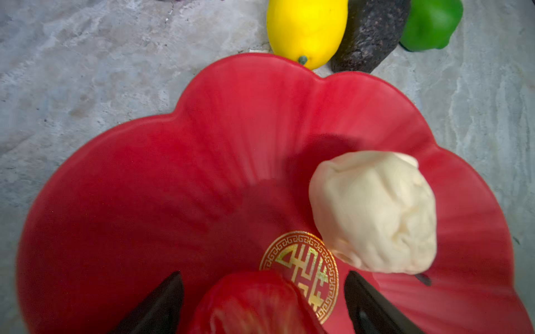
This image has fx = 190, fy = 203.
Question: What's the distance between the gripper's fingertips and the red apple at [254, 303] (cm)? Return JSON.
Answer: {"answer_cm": 2.5}

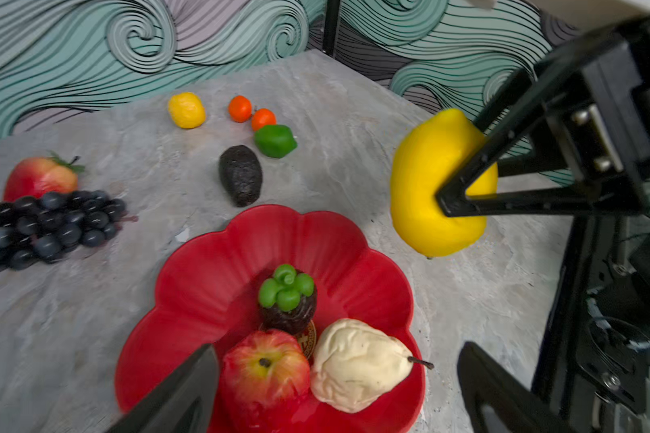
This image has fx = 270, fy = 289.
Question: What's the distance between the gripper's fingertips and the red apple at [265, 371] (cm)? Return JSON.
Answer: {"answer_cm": 13.7}

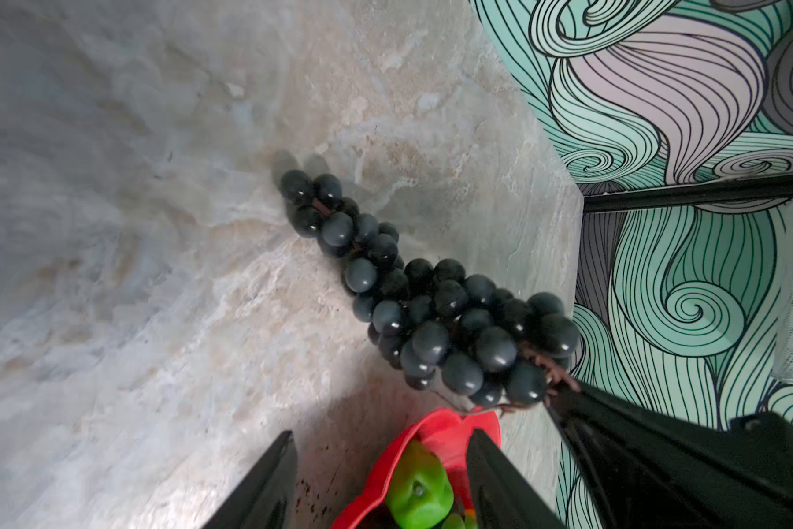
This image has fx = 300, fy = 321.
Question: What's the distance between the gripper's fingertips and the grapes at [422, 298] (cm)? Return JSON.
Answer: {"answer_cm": 8.1}

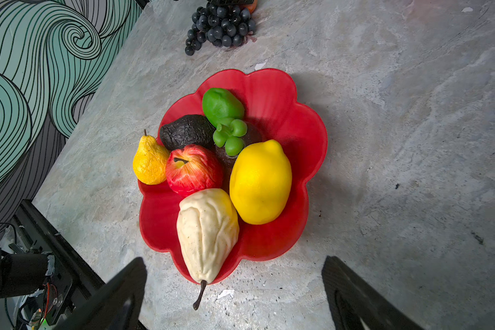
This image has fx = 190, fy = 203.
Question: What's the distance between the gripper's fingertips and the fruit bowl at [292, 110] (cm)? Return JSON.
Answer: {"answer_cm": 17.3}

